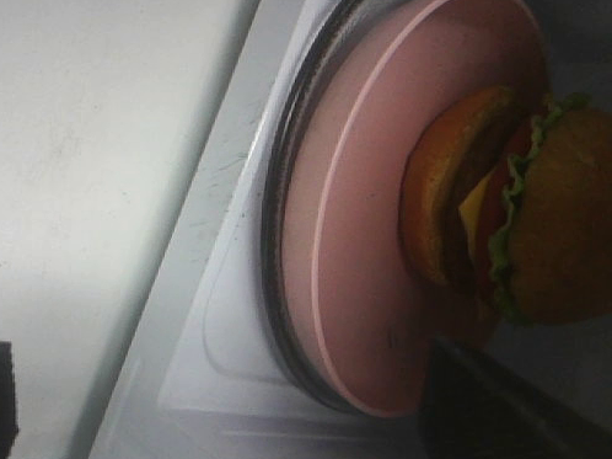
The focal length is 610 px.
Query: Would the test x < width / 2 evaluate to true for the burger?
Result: No.
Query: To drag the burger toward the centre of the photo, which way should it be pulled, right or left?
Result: Left.
